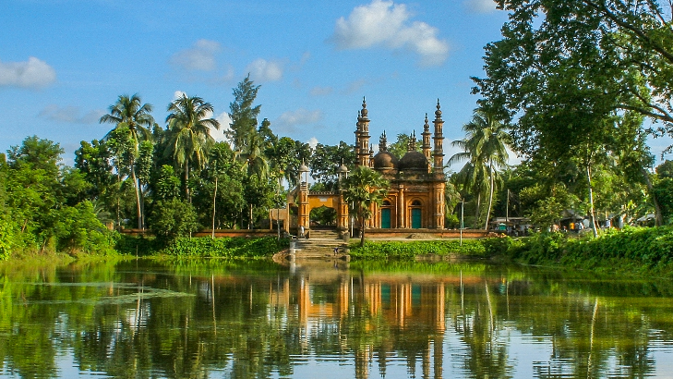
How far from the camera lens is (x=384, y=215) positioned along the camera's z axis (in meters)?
65.1

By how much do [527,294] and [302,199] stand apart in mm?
37747

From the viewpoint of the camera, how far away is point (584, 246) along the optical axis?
3865 cm

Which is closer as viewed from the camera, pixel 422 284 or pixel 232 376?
pixel 232 376

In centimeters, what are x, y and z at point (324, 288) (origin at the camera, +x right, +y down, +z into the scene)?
(-36, 306, 2543)

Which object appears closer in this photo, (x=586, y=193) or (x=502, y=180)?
(x=586, y=193)

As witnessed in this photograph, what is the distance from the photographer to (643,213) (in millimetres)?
53168

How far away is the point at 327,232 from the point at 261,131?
1777 cm

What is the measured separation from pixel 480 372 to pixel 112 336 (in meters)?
6.31

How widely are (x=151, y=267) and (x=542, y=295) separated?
24851 millimetres

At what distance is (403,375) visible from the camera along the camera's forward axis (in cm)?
973

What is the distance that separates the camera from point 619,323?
568 inches

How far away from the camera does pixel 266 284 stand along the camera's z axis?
27609 millimetres

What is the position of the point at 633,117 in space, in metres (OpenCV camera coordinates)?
(8.55, -2.06, 23.19)

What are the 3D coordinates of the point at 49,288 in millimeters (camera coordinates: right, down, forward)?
(-8348, 2897, 24588)

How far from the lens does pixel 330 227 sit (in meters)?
63.9

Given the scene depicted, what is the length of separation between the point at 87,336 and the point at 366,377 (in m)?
5.63

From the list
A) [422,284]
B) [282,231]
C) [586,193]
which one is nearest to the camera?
[422,284]

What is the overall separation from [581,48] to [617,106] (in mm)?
1851

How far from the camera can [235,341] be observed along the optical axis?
12.7 m

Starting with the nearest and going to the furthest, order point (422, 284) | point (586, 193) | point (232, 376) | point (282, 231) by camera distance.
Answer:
1. point (232, 376)
2. point (422, 284)
3. point (586, 193)
4. point (282, 231)

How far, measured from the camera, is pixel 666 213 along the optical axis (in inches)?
1647
